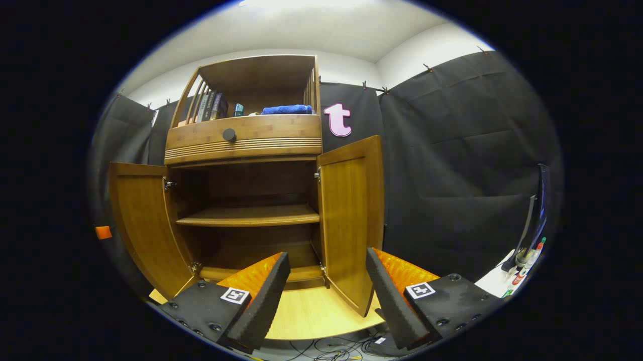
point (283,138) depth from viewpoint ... 47.4 centimeters
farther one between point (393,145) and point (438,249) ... Point (393,145)
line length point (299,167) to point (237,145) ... 44.6 centimeters
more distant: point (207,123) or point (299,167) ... Point (299,167)
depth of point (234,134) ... 40.2 centimeters
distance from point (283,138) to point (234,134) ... 15.5 centimeters
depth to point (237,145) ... 43.8 centimeters
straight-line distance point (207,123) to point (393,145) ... 124.0 centimeters
